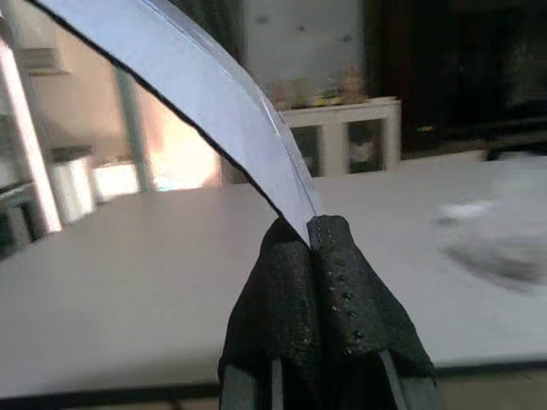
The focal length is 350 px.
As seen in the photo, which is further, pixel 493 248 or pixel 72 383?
pixel 493 248

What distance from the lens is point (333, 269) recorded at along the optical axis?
0.219 ft

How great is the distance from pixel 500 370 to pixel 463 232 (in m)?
0.25

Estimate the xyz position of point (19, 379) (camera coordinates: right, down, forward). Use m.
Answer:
(-0.214, 0.147, 0.290)

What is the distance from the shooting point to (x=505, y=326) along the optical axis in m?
0.29

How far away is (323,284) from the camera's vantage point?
0.07m

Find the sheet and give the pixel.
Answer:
(205,95)

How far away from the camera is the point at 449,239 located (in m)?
0.46

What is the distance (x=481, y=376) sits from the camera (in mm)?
252

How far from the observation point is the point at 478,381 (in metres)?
0.26

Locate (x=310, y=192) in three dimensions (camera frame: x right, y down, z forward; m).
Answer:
(0.010, -0.003, 0.103)

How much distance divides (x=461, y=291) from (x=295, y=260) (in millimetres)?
340

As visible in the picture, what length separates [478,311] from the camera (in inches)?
12.36

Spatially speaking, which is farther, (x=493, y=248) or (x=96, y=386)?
(x=493, y=248)

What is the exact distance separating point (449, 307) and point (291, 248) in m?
0.31

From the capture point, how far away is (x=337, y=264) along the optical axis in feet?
0.22

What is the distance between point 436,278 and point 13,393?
0.40 meters
